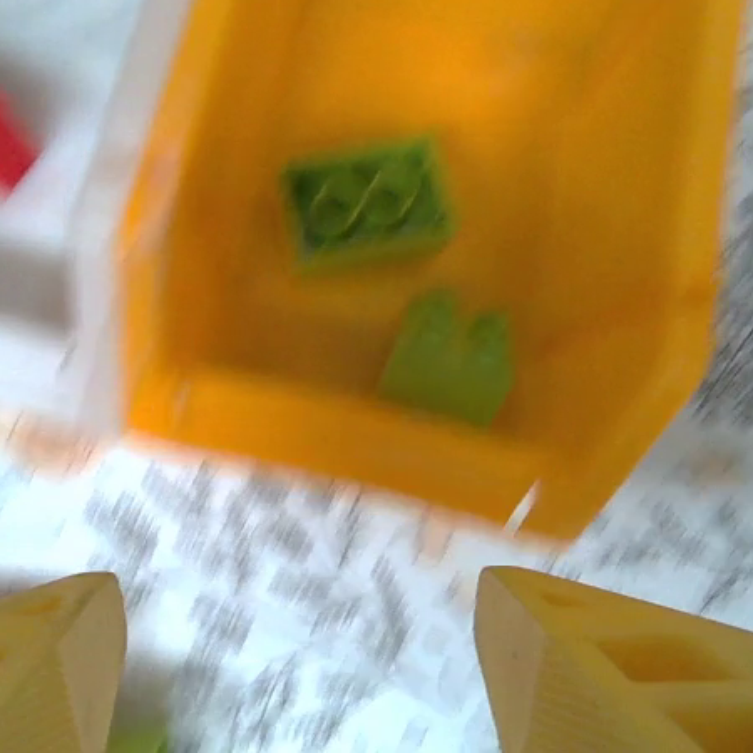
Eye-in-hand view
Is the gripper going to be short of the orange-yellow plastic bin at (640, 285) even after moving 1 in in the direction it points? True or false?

true

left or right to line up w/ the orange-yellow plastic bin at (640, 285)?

right

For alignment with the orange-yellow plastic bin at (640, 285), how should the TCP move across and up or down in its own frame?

3.0 in right and 0.9 in up

